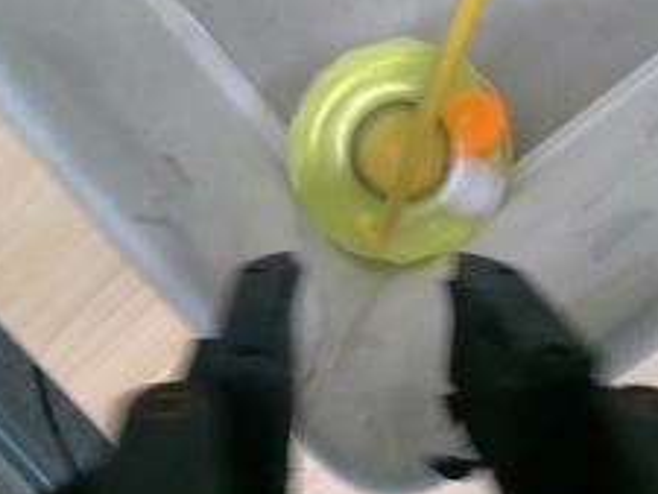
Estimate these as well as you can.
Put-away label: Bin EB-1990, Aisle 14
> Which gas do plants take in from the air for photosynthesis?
Carbon dioxide
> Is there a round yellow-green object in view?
Yes, a round yellow-green object is in view.
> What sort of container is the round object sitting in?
It is sitting in a corner of a grey, straight-sided bin or tray.
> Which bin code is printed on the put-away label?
EB-1990
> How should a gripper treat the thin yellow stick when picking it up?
It should grip the stick gently and avoid bending it, since it is long and slender.
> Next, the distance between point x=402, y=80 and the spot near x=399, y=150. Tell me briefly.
Best guess: 2.6 cm.
